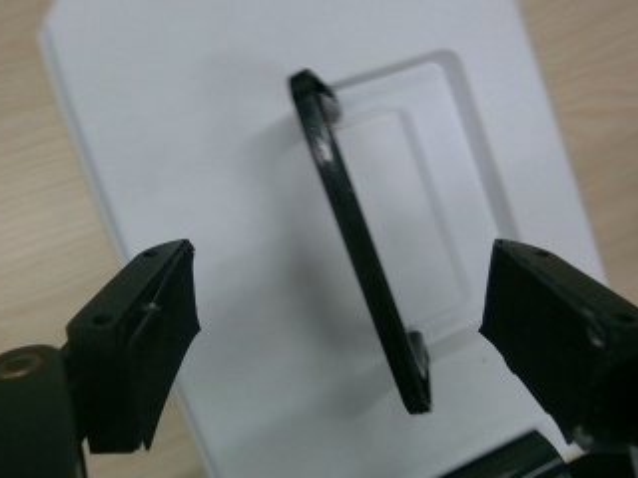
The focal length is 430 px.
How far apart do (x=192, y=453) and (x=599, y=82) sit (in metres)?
0.415

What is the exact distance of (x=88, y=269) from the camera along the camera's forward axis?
0.881ft

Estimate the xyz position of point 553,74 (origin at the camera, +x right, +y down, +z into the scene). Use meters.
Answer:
(0.182, -0.129, 0.344)

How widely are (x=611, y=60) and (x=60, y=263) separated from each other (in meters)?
0.438

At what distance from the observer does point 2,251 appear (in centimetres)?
25.7

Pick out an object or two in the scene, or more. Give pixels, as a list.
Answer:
- handle (355, 247)
- lid (176, 150)

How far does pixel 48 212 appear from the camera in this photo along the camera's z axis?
0.262 meters

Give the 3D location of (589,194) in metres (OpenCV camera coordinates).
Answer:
(0.216, -0.036, 0.356)

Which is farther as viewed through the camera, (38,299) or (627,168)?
(627,168)

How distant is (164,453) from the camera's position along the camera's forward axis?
28.1 centimetres

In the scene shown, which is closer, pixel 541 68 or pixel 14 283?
pixel 14 283

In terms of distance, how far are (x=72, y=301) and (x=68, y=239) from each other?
0.129 ft

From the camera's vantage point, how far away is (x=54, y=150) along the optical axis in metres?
0.262

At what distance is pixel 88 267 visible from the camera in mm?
268

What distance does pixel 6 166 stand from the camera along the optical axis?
25.6 centimetres

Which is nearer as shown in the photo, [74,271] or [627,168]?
[74,271]

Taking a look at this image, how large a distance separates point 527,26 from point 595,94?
0.079m

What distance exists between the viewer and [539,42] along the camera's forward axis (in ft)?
1.117
